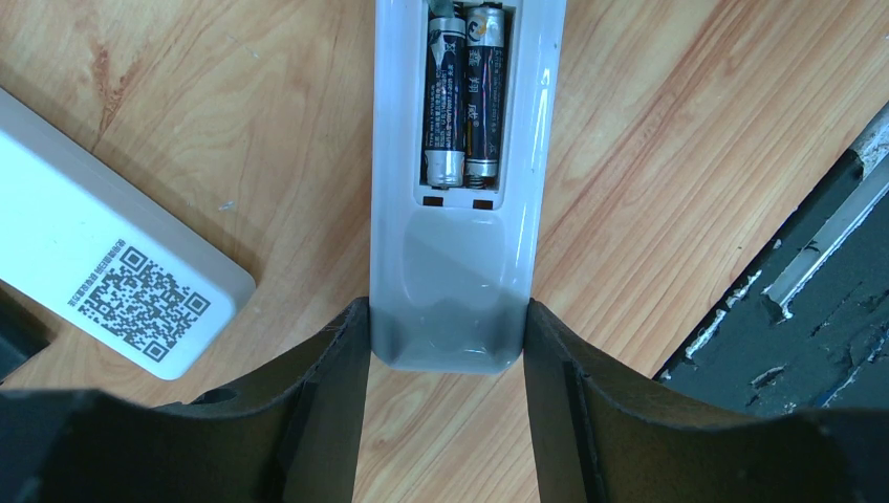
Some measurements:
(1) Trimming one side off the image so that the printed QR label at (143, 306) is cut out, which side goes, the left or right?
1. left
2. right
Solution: 1. left
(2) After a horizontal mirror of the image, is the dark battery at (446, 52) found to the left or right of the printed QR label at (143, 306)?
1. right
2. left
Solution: 2. left
